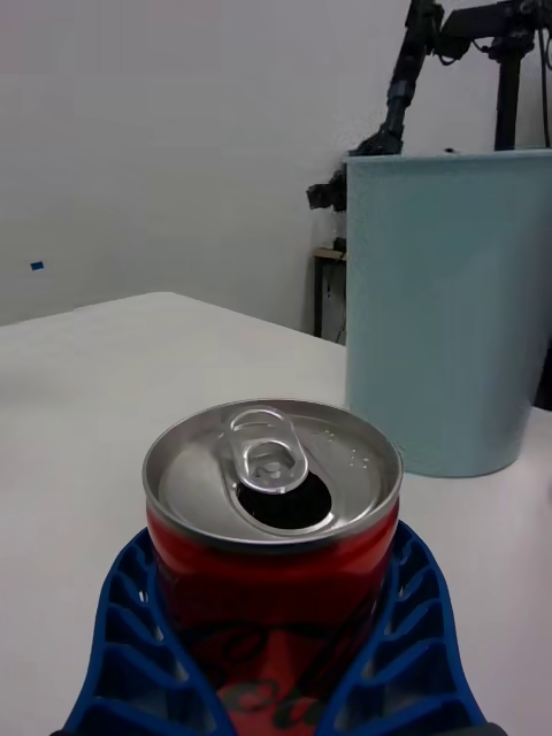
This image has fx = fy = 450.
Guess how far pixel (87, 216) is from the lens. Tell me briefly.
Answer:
Relative to the camera, pixel (87, 216) sits at a depth of 48.8 in.
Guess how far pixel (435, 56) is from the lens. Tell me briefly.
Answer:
Relative to the camera, pixel (435, 56) sits at a depth of 81.5 in.
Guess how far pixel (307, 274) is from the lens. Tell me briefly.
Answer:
Relative to the camera, pixel (307, 274) sits at a depth of 74.7 in.
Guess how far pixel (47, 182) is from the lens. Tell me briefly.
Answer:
Relative to the camera, pixel (47, 182) sits at a depth of 45.2 in.
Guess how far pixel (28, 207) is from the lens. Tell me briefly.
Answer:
Relative to the camera, pixel (28, 207) sits at a depth of 44.6 in.
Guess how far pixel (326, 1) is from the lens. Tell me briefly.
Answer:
Relative to the camera, pixel (326, 1) sits at a depth of 62.3 in.
